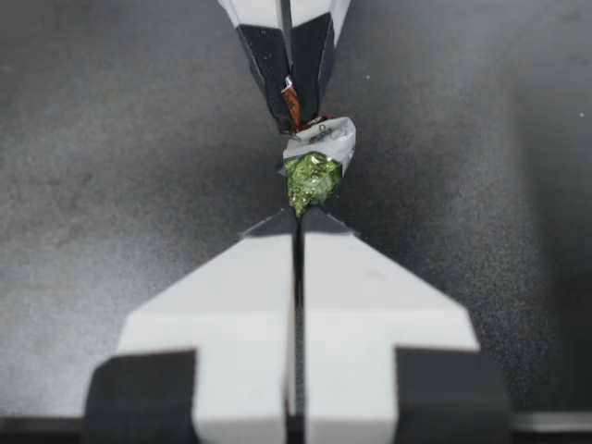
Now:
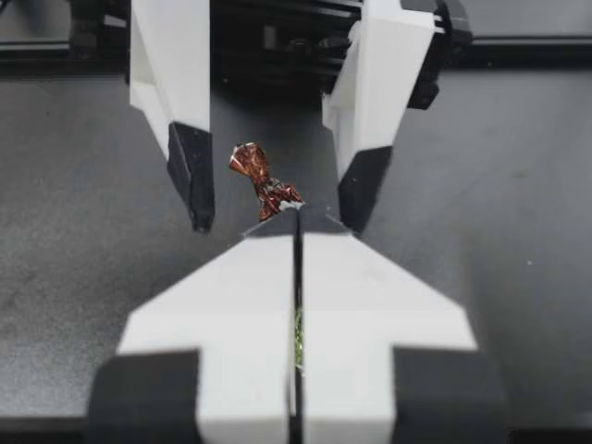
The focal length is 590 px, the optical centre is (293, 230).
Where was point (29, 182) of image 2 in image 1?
[67, 82]
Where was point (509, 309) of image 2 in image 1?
[559, 167]
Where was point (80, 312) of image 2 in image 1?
[139, 207]
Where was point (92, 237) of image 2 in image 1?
[138, 132]
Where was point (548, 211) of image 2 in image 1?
out of view
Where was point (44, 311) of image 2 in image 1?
[106, 210]
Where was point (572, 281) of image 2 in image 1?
out of view
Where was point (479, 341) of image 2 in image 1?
[528, 203]
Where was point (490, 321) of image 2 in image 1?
[539, 181]
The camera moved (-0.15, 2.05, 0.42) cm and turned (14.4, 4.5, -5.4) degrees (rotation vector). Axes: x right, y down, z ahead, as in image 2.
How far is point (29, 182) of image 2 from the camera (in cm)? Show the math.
Match in image 1: (67, 82)
Lens distortion: small
Corrected for the turn = (67, 82) rotated by (-14.4, -4.5, 5.4) degrees = (29, 208)
Disparity in y = 208 - 182 = 26 px
Pixels from centre = 208 - 230 = -22 px
Depth = (focal length × move down - pixels from centre × move ahead) / disparity = (590 × 2.05 - (-22) × 0.42) / 26 = (1209.5 - (-9.24)) / 26 = 1218.74 / 26 = 46.9 cm
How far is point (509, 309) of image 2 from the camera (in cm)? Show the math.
Match in image 1: (559, 167)
Lens distortion: small
Corrected for the turn = (559, 167) rotated by (-14.4, -4.5, 5.4) degrees = (505, 338)
Disparity in y = 338 - 309 = 29 px
Pixels from centre = 338 - 230 = 108 px
Depth = (focal length × move down - pixels from centre × move ahead) / disparity = (590 × 2.05 - 108 × 0.42) / 29 = (1209.5 - 45.36) / 29 = 1164.14 / 29 = 40.1 cm
